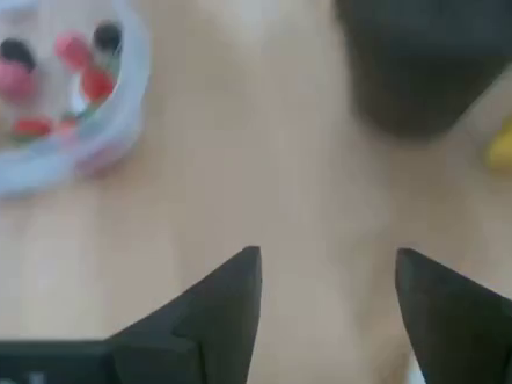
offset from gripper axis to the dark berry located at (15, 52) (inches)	left by 9.1, then up by 2.7
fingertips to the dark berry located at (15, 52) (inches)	12.8
